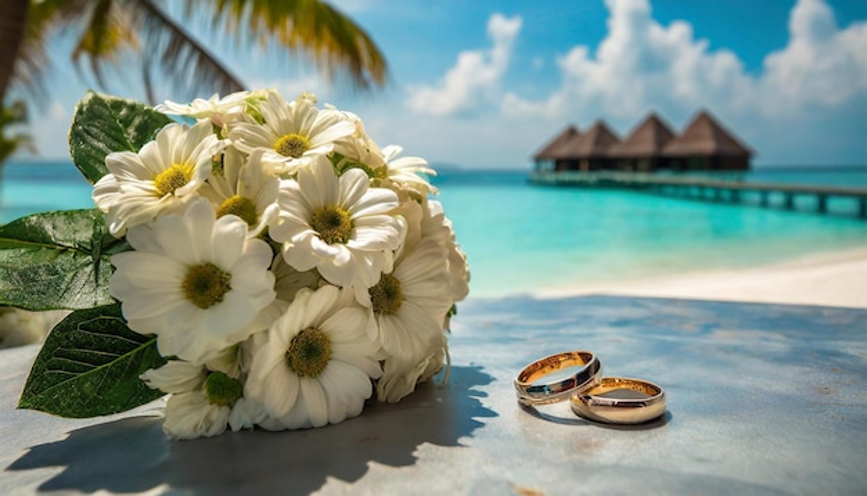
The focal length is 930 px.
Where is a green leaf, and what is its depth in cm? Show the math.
Location: (92, 367)
Endpoints: (21, 394), (155, 342)
Size in pixels = sqrt((155 - 21)^2 + (394 - 342)^2) = 144 px
Real size ≈ 5.2 cm
Depth = focal length * real size / size in pixels = 930 * 5.2 / 144 = 33.6 cm
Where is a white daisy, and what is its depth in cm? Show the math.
Location: (193, 281)
Endpoints: (110, 288), (273, 276)
Size in pixels = sqrt((273 - 110)^2 + (288 - 276)^2) = 163 px
Real size ≈ 5.5 cm
Depth = focal length * real size / size in pixels = 930 * 5.5 / 163 = 31.4 cm
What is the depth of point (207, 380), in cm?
32.6
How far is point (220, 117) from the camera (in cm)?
37.1
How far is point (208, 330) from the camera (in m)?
0.311
